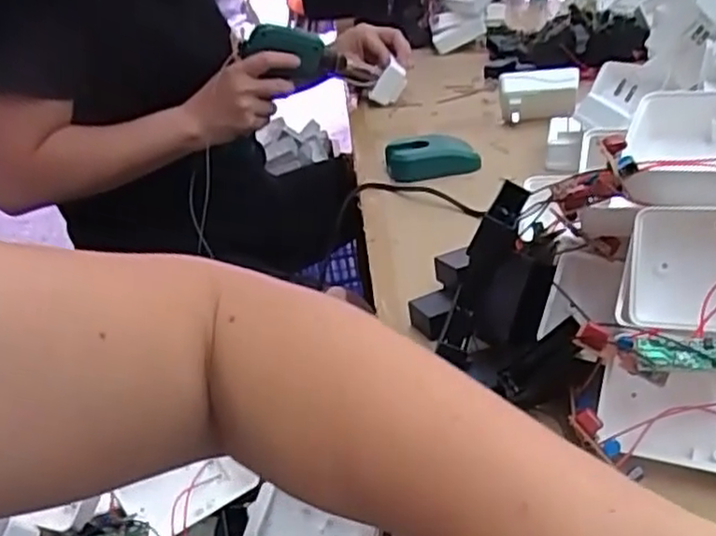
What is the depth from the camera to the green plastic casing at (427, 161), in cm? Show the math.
Edges: (386, 169), (479, 154)
Real size across the view ~ 9.5 cm
Size in pixels = sqrt((479 - 386)**2 + (169 - 154)**2) = 94 px
Focal length ~ 710 px
Depth = focal length * real size / size in pixels = 710 * 9.5 / 94 = 71.8 cm
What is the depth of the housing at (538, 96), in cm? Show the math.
Edges: (499, 99), (577, 94)
Real size across the view ~ 9.0 cm
Size in pixels = sqrt((577 - 499)**2 + (99 - 94)**2) = 78 px
Depth = focal length * real size / size in pixels = 710 * 9.0 / 78 = 81.9 cm
